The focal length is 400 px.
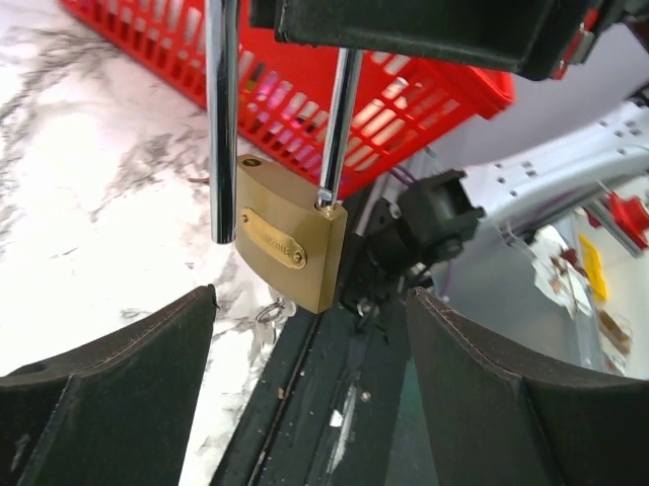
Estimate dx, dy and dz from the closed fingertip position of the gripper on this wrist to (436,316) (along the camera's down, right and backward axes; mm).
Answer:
(1, 37, 37)

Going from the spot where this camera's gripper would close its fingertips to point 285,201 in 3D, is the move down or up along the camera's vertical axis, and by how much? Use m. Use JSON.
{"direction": "up", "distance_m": 0.035}

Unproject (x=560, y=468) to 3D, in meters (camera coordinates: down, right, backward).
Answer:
(0.032, 0.034, -0.058)

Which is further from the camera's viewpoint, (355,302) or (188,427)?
(355,302)

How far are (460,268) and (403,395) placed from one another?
0.844ft

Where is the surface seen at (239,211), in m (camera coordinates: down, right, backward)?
(-0.015, -0.035, -0.159)

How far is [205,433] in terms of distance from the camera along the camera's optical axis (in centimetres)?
31.2

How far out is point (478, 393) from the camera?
0.264 feet

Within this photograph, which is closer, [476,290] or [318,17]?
[318,17]

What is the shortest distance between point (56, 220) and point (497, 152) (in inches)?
25.30

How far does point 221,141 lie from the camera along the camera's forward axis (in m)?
0.094

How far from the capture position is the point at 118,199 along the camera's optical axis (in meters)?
0.357

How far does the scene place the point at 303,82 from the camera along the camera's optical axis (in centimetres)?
39.0

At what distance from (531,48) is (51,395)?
0.146m

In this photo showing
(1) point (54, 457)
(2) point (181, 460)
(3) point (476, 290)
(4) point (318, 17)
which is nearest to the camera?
(1) point (54, 457)

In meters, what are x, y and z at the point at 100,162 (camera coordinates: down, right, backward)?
(-0.079, -0.209, -0.364)

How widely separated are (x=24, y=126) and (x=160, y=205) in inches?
4.98

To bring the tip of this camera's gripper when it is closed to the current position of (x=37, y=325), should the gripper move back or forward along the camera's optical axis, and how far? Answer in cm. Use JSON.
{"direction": "forward", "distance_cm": 13.2}

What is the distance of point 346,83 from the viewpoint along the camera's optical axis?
11.3 centimetres

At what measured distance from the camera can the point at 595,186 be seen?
0.616 meters

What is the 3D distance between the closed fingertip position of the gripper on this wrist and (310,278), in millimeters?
7

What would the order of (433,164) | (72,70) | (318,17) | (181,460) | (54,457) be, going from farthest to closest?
(433,164) > (72,70) > (181,460) > (318,17) > (54,457)

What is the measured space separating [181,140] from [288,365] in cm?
26.3

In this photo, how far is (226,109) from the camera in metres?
0.091

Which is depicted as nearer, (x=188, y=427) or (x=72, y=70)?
(x=188, y=427)

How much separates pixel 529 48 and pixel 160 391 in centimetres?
14.3

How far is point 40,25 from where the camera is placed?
39.2cm
